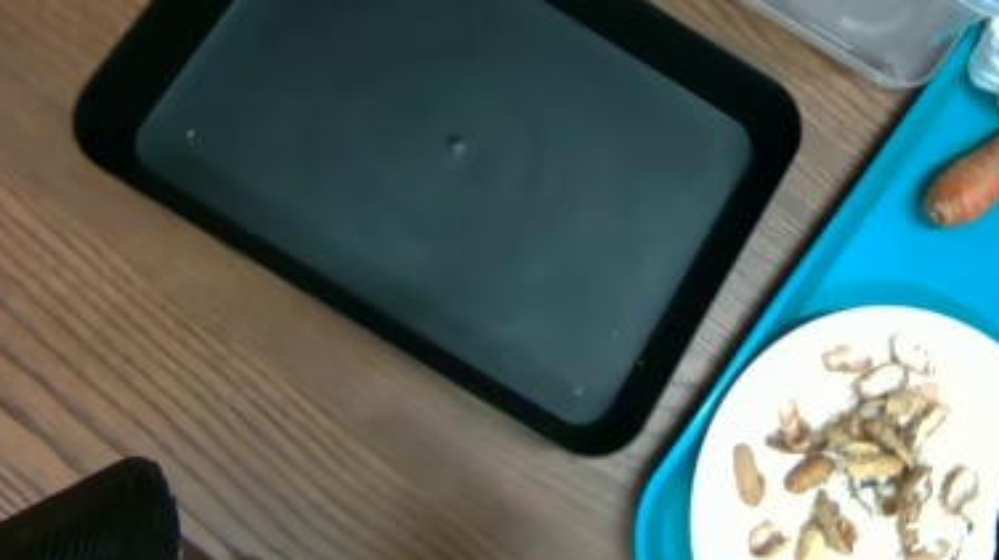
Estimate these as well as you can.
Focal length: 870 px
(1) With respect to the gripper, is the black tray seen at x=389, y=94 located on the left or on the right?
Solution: left
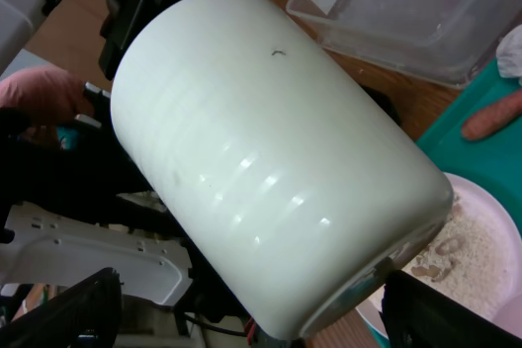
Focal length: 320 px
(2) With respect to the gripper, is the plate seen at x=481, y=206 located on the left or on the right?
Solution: right
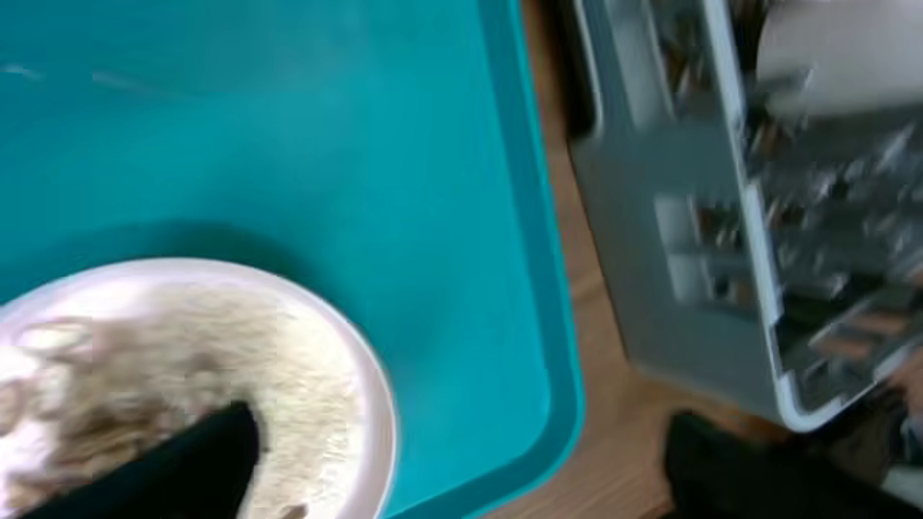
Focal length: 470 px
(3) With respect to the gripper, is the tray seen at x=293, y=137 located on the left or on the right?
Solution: left
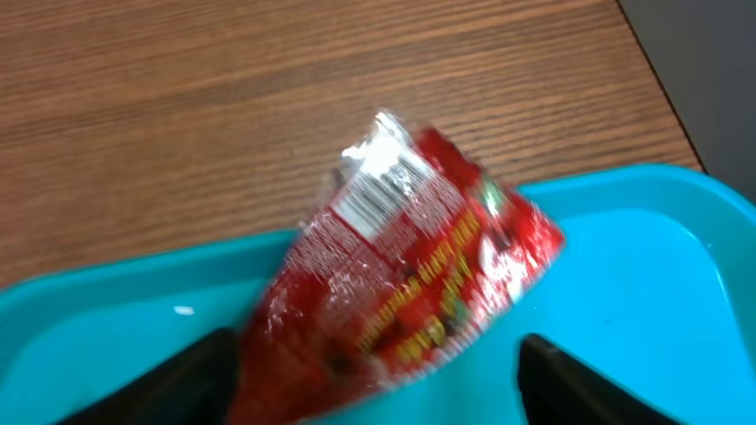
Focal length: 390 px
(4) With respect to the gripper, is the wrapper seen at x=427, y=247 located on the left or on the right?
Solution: right
